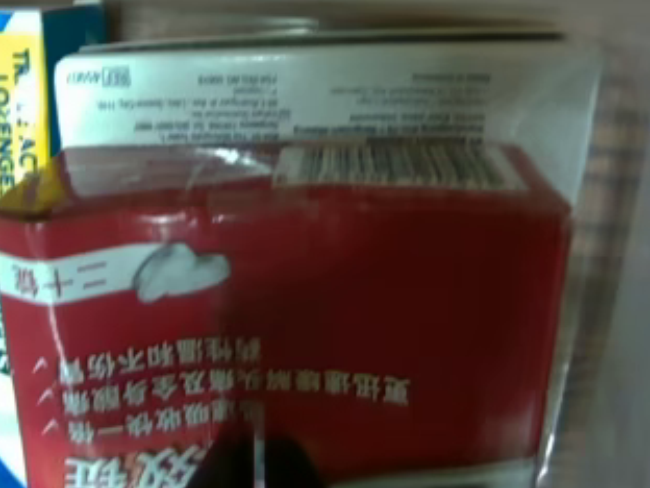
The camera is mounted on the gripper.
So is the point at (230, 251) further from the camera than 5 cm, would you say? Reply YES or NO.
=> YES
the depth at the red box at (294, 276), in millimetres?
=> Maybe 82 mm.
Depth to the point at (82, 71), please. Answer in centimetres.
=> 10 cm.
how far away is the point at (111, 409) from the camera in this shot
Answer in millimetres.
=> It's roughly 84 mm from the lens.
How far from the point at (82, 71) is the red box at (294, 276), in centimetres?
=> About 5 cm, straight-line.
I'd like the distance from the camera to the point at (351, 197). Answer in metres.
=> Roughly 0.08 m.
